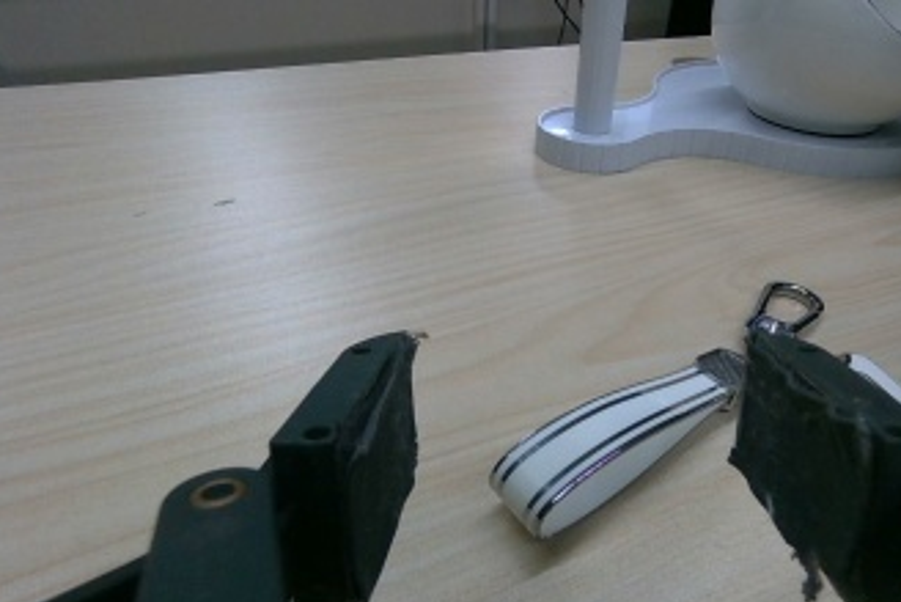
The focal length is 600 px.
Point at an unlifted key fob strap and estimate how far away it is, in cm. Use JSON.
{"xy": [622, 441], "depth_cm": 14.7}
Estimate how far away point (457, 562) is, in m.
0.14
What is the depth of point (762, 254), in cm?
24.8
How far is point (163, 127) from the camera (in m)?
0.32
